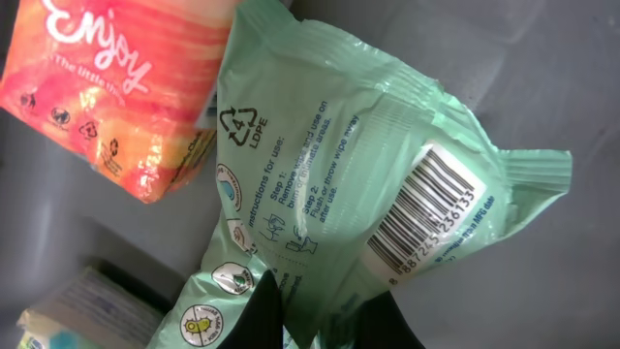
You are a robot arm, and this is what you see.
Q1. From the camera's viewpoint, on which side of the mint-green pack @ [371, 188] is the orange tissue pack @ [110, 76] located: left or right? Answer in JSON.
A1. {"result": "left"}

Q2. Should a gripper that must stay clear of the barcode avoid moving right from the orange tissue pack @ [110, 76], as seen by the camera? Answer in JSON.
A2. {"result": "yes"}

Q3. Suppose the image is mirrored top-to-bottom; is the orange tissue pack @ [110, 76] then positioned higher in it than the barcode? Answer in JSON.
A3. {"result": "no"}

